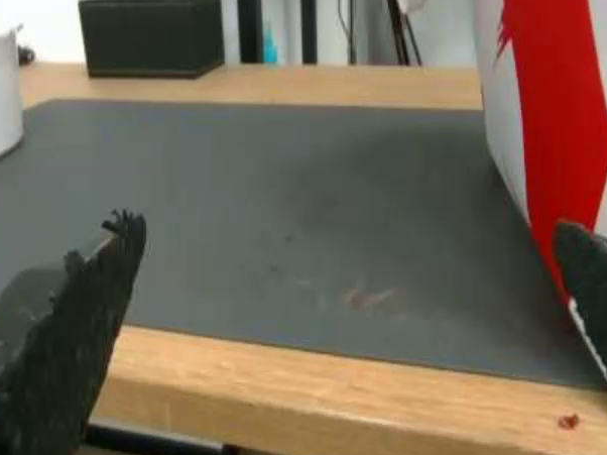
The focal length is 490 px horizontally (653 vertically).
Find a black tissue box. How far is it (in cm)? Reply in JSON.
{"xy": [136, 35], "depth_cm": 79.6}
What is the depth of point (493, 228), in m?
0.357
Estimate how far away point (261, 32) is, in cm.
104.8
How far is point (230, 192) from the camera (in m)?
0.424
